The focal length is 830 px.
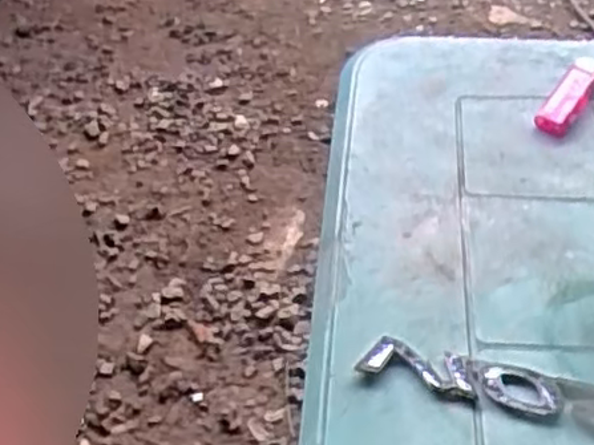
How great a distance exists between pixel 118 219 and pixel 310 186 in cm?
32.7

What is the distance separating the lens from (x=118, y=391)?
1226 millimetres

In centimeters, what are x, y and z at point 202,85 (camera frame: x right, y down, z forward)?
(-18.8, -27.5, 166.7)

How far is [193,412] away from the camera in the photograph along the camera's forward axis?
120.2 centimetres

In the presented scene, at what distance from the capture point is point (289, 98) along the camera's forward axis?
1646mm

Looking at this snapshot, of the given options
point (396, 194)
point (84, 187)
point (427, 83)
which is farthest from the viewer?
point (84, 187)

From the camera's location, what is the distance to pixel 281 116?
161.9cm

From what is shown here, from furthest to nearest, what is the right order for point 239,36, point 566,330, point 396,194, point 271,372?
point 239,36, point 271,372, point 396,194, point 566,330

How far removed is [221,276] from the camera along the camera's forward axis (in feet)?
4.414

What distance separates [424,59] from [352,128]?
0.089 meters

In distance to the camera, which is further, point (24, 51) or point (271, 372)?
point (24, 51)

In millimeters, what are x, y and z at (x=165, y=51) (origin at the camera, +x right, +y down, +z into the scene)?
(-285, -373, 1810)

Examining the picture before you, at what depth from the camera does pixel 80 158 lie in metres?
1.536

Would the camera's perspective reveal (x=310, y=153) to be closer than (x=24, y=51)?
Yes

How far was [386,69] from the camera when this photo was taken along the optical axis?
1.878ft

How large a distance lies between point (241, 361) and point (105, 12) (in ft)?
3.103

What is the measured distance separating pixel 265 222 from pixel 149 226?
0.626 feet

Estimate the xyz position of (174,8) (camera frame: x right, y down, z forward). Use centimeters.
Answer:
(-28.7, -50.3, 194.5)

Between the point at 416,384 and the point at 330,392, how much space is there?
0.042 metres

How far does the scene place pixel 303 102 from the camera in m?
1.638

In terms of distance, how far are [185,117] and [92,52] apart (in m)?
0.299

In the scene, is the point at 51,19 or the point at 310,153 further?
the point at 51,19

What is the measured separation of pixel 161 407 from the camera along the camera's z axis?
1.209m
